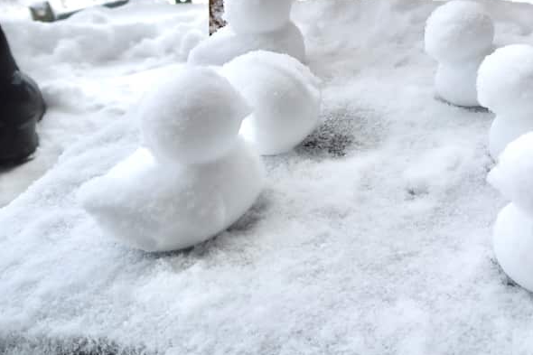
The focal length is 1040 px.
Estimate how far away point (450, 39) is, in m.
0.720
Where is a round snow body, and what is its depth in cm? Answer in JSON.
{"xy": [173, 199], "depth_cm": 53.9}
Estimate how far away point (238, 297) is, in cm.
50.8
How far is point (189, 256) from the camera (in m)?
0.549
